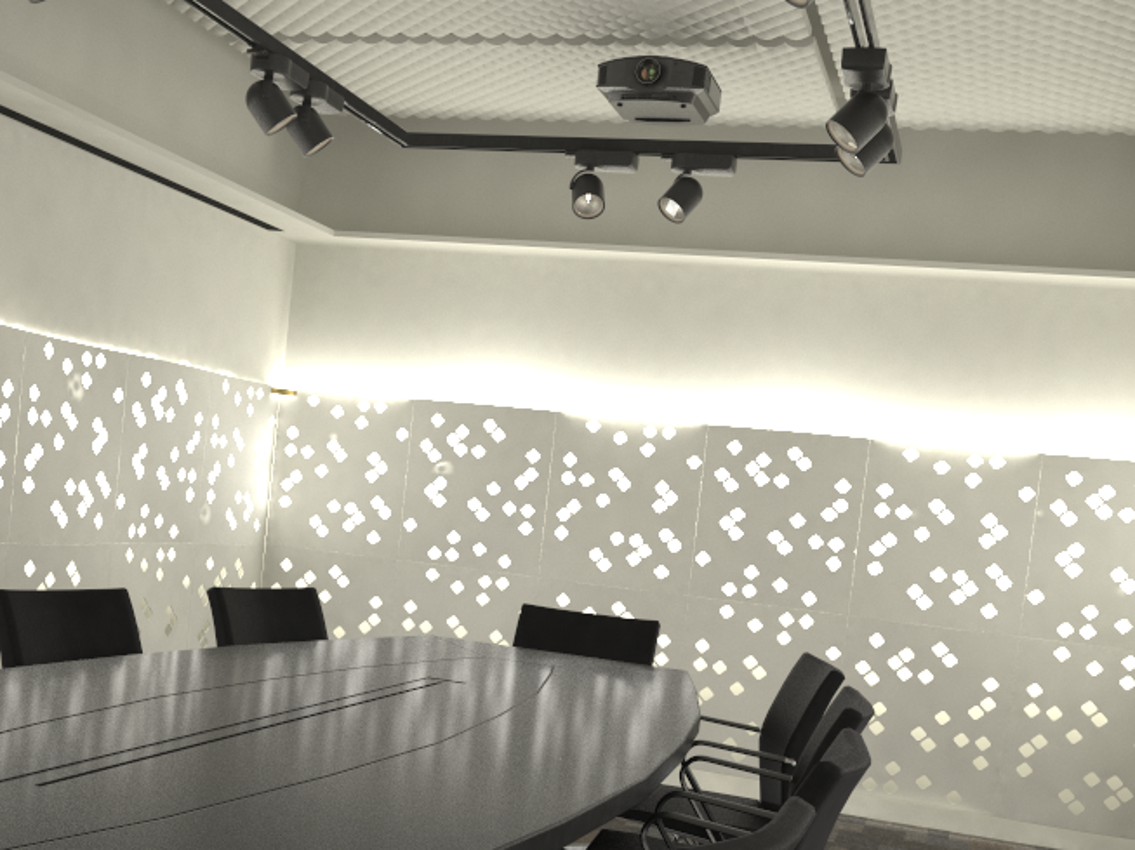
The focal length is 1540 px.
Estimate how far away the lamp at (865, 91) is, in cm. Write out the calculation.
Opposite edges: (875, 47), (853, 152)
Actual size ≈ 22.9 cm
Apparent size = √((875 - 853)² + (152 - 47)²) = 107 px
Depth = focal length · actual size / apparent size = 1540 · 22.9 / 107 = 329.6 cm
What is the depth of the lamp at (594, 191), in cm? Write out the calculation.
Opposite edges: (594, 149), (594, 219)
Actual size ≈ 19.9 cm
Apparent size = 219 - 149 = 70 px
Depth = focal length · actual size / apparent size = 1540 · 19.9 / 70 = 437.8 cm
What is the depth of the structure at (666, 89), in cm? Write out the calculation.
Opposite edges: (596, 87), (720, 91)
Actual size ≈ 37.3 cm
Apparent size = √((720 - 596)² + (91 - 87)²) = 124 px
Depth = focal length · actual size / apparent size = 1540 · 37.3 / 124 = 463.2 cm
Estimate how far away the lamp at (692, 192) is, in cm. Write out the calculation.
Opposite edges: (663, 216), (731, 155)
Actual size ≈ 25.7 cm
Apparent size = √((731 - 663)² + (216 - 155)²) = 91 px
Depth = focal length · actual size / apparent size = 1540 · 25.7 / 91 = 434.9 cm
